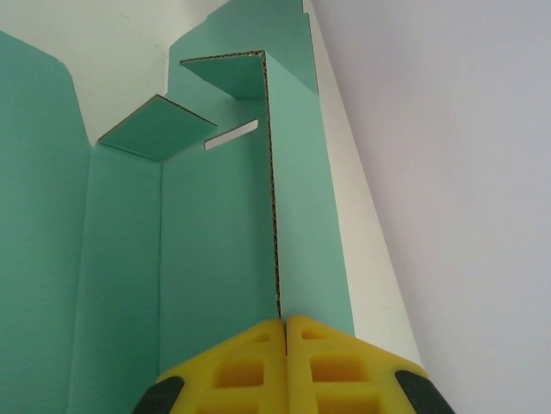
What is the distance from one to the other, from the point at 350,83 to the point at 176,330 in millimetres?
365

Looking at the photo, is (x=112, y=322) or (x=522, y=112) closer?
(x=112, y=322)

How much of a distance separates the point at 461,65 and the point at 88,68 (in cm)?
34.8

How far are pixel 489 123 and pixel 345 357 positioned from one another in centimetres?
35.3

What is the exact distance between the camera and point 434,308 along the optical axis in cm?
38.7

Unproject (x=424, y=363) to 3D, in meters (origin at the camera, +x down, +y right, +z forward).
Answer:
(0.190, 0.178, 0.404)

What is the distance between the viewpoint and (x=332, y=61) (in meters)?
0.437

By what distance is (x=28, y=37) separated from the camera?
0.153 metres

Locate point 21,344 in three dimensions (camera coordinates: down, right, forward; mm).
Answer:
(54, -101, 131)

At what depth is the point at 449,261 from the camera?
1.221 ft

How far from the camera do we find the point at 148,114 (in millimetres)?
166

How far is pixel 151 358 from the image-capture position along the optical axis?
0.167 metres

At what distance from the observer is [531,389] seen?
0.337m

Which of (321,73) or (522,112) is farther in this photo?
(321,73)

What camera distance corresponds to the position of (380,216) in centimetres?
42.0

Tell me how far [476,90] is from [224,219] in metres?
0.315

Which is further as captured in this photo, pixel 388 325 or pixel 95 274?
pixel 388 325
